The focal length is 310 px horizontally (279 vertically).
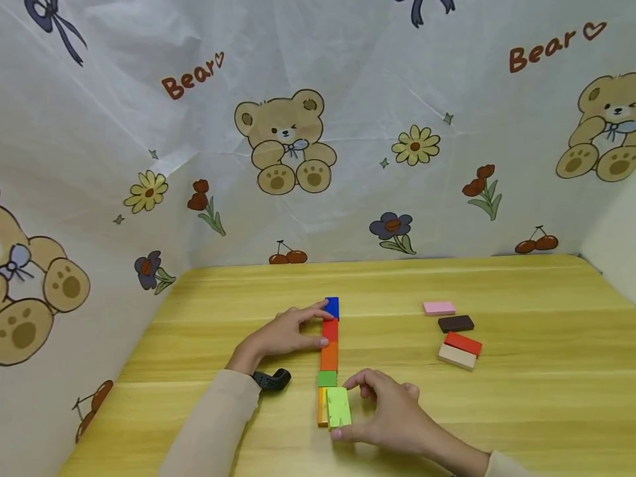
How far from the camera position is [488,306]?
627mm

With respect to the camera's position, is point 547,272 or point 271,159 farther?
point 547,272

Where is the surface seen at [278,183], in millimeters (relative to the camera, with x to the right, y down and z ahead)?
(-83, -130, 665)

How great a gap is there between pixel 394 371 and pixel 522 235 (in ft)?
1.622

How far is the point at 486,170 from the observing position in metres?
0.625

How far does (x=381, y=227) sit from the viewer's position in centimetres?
71.4

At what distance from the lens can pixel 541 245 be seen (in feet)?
2.440

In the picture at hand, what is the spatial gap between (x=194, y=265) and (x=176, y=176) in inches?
11.33

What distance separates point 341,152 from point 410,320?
399 mm

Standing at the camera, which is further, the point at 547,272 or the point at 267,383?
the point at 547,272

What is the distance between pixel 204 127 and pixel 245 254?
33.6 cm

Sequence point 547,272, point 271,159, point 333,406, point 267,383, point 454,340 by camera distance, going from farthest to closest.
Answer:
1. point 547,272
2. point 271,159
3. point 454,340
4. point 267,383
5. point 333,406

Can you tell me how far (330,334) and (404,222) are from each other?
0.320 metres

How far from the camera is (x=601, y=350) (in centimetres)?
52.9

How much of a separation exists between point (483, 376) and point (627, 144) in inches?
21.63

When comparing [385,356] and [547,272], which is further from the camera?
[547,272]

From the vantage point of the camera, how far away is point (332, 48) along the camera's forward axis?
0.502 m

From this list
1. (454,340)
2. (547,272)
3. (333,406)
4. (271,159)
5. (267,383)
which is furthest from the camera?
(547,272)

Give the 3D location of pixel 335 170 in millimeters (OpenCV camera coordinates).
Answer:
(37, -158, 651)

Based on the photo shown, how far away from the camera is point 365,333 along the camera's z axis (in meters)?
0.610

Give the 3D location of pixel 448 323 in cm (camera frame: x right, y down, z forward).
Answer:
(25.3, 18.3, 58.8)

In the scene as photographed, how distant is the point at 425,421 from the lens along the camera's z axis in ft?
1.237

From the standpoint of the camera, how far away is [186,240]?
30.01 inches
